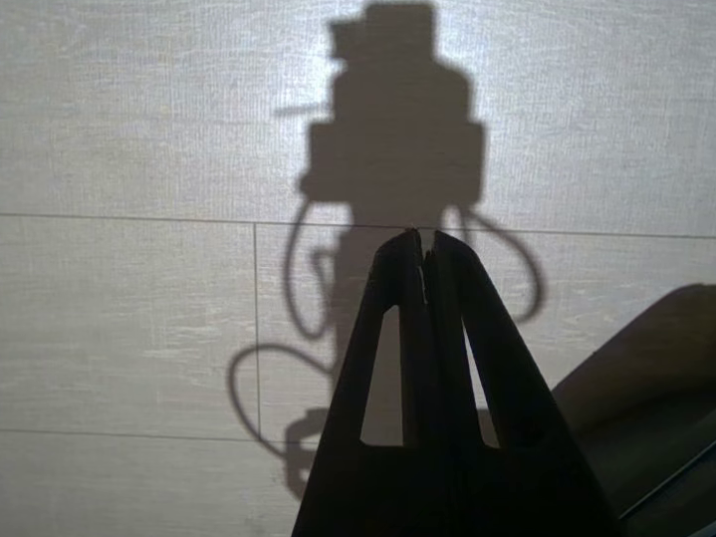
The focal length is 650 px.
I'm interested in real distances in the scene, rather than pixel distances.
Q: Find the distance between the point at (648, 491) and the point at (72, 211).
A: I'd say 0.454 m.
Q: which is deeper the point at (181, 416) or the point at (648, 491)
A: The point at (181, 416) sits farther back.
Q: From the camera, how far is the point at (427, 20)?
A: I'd estimate 0.472 m.
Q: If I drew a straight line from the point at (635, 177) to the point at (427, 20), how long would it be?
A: Roughly 0.199 m.
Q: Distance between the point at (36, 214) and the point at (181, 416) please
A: ~0.206 m
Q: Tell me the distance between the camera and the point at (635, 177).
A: Somewhere near 0.498 m.
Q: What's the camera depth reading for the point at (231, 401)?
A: Somewhere near 0.561 m.
